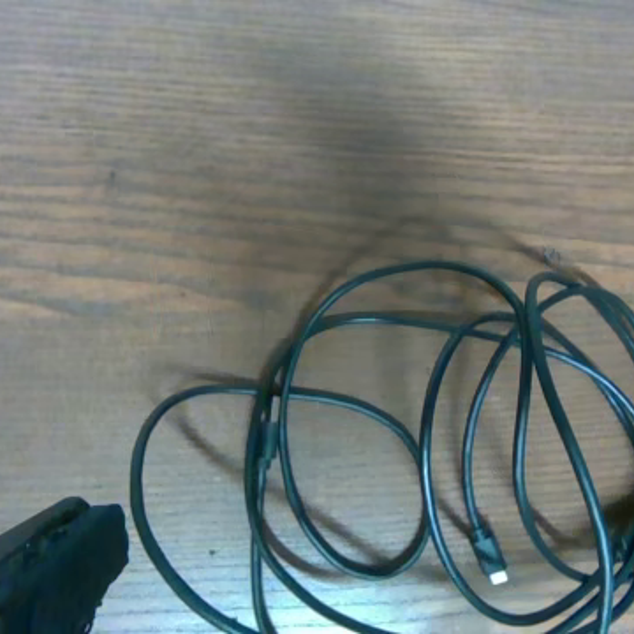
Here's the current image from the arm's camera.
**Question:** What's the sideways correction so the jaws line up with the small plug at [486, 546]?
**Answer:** 53mm right to line up with the small plug at [486, 546].

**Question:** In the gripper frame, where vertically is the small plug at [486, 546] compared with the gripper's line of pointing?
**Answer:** It's 151mm down.

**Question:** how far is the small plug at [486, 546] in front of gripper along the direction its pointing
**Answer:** Roughly 131mm.

